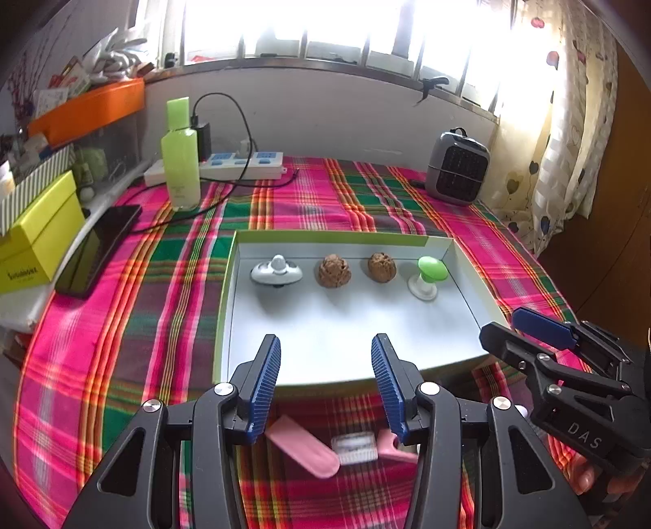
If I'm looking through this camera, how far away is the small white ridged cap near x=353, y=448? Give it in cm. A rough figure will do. Looks like 12 centimeters.
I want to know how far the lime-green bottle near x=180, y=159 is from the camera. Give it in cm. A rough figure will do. 25 centimeters.
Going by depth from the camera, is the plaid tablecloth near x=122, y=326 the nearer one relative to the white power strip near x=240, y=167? yes
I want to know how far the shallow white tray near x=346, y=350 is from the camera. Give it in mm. It's roughly 190 millimeters from the lens.
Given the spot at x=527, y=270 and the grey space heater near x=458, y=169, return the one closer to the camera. The spot at x=527, y=270 is nearer.
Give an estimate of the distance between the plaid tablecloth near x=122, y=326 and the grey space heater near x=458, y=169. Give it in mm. The distance is about 526 millimeters.
